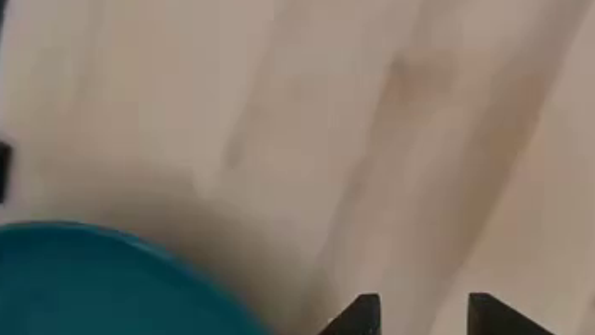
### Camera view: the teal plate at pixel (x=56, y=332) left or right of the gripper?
left

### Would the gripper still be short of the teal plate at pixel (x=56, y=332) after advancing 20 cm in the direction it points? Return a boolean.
False

